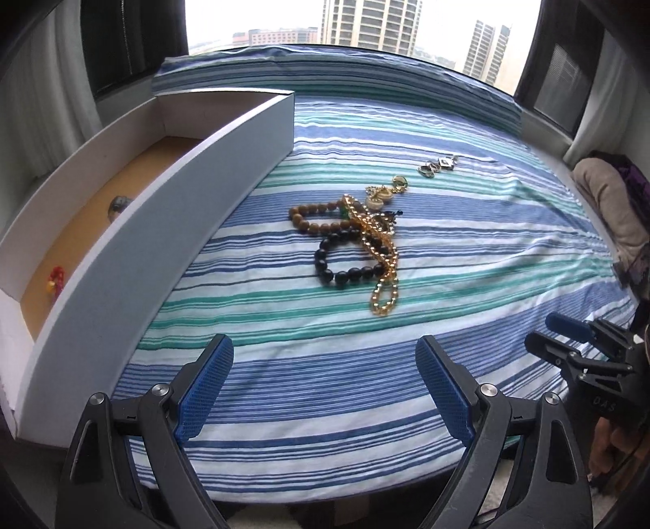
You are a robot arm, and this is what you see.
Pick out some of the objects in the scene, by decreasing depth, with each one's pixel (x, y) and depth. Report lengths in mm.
1. gold bead necklace: [381, 226], 280 mm
2. brown wooden bead bracelet: [297, 215], 272 mm
3. black bead bracelet: [354, 274], 238 mm

